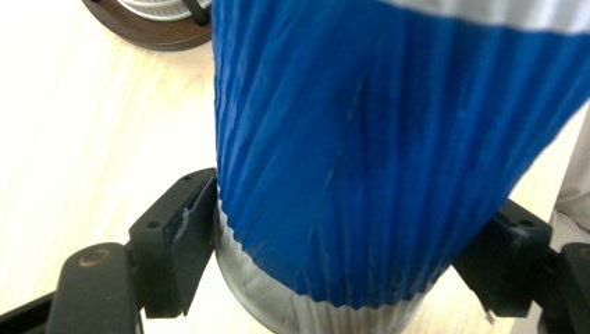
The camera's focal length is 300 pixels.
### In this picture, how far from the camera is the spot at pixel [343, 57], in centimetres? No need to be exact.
4 centimetres

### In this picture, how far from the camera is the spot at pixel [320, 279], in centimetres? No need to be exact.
6 centimetres

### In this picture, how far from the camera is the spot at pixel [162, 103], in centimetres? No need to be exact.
19 centimetres

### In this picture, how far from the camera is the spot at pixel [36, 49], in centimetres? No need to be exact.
19 centimetres

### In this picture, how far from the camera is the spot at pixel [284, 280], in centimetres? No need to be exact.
7 centimetres

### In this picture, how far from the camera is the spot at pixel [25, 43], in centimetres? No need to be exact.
19 centimetres

